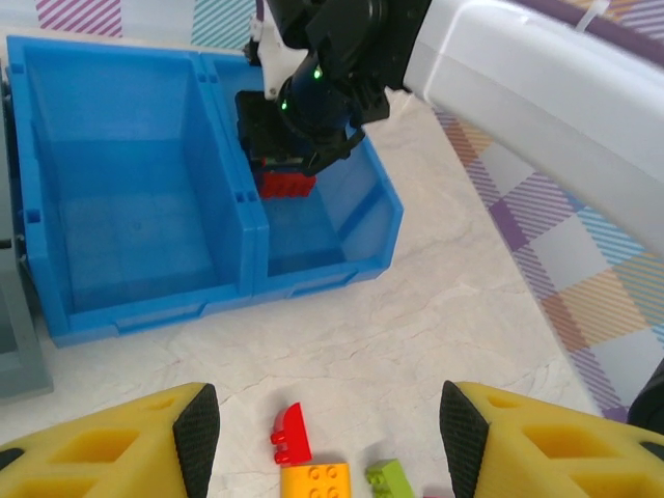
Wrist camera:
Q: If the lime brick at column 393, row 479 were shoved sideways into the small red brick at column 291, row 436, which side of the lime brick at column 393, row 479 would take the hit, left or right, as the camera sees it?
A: Left.
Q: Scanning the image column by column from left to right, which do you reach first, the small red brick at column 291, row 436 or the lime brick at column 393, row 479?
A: The small red brick.
